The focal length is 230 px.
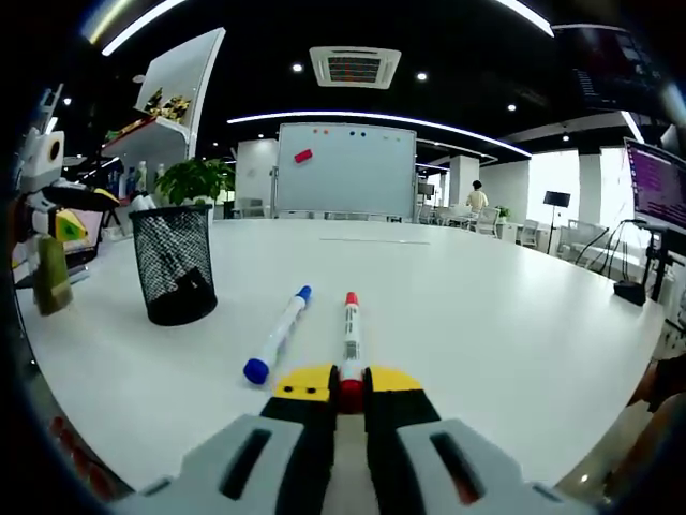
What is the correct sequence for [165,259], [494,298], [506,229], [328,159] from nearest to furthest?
[165,259], [494,298], [328,159], [506,229]

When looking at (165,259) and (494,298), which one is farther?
(494,298)

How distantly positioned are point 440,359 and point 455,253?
38.2 cm

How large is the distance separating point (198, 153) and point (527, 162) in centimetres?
880.9

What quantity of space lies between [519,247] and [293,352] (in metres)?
0.79

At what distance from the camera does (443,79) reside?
253.5 centimetres

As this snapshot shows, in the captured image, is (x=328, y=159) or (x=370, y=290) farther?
(x=328, y=159)

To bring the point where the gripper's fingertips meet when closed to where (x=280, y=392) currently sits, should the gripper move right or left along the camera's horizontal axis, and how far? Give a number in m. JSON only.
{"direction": "left", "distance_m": 0.041}

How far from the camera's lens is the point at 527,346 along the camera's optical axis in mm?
135

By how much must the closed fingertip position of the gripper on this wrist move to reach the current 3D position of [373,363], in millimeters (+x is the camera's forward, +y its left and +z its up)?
(7, -2, -13)

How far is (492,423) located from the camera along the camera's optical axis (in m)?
0.08

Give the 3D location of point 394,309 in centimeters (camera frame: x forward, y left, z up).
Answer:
(21.0, -4.0, -5.0)

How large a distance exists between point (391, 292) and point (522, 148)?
6.38 m

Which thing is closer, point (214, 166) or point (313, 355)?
point (313, 355)

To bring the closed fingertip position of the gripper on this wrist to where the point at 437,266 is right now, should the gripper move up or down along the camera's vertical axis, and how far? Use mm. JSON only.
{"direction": "up", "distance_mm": 40}

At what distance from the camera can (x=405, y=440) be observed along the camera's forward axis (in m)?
0.05

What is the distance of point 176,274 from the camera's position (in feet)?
0.46

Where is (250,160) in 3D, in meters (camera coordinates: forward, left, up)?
(4.646, 2.475, 2.328)

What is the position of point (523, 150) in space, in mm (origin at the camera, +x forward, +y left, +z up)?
(3994, -4262, 2683)

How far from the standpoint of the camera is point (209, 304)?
173mm

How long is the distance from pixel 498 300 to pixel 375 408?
227mm

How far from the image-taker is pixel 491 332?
16.3cm

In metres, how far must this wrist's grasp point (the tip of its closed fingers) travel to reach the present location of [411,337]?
0.05

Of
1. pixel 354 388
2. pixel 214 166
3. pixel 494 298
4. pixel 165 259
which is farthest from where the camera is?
pixel 214 166

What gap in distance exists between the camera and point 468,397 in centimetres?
9.8

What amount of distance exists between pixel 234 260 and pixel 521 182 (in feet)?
22.02

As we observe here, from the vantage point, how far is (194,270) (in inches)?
6.11
